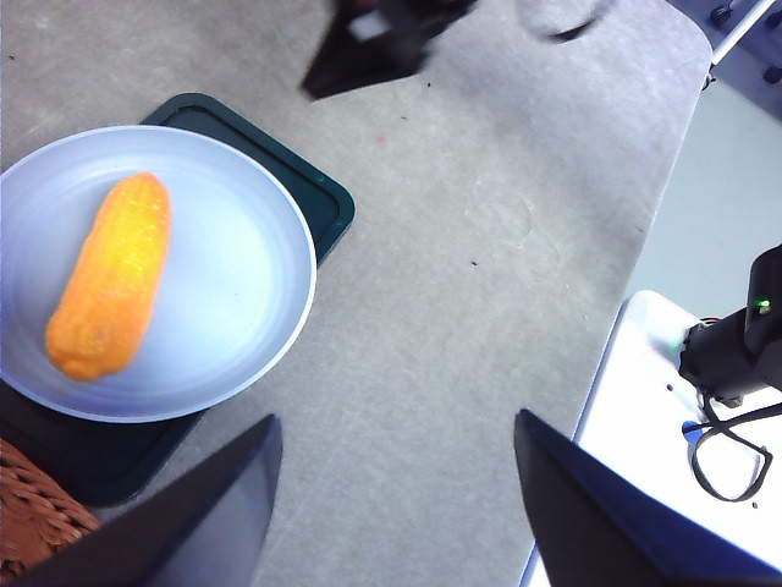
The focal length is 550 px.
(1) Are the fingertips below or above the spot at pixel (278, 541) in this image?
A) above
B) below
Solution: A)
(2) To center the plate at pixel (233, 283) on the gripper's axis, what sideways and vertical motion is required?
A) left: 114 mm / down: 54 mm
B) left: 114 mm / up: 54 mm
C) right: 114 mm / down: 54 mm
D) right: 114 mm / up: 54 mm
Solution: A)
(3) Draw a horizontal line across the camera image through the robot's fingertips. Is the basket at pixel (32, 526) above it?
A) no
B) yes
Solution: A)
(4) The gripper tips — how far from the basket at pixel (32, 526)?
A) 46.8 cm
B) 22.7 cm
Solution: B)
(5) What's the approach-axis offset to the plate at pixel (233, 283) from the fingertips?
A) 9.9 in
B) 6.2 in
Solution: A)
